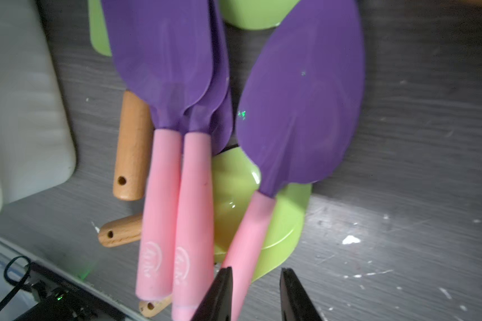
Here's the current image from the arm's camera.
- the outermost pink handle located at x=156, y=253 breadth (mm): 21
- depth of the purple shovel located at x=300, y=102 (mm): 105
